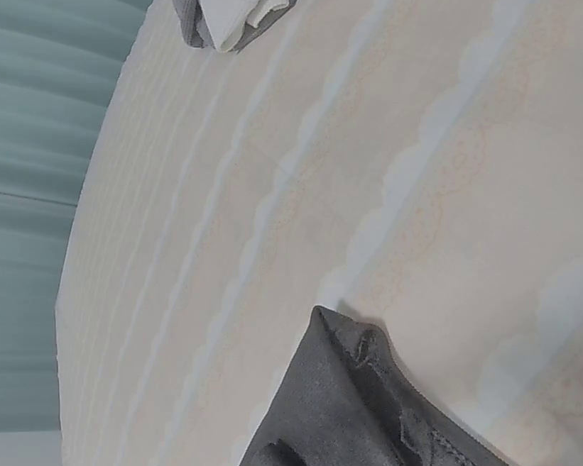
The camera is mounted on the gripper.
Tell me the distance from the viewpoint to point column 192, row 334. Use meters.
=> 0.257 m.
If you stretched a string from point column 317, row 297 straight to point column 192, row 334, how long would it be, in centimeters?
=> 13.2 cm.
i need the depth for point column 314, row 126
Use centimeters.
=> 19.8 cm.
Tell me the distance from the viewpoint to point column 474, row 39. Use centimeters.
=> 13.3 cm.
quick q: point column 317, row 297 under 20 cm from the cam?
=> Yes.
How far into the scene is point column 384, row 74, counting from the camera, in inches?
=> 6.6 in.
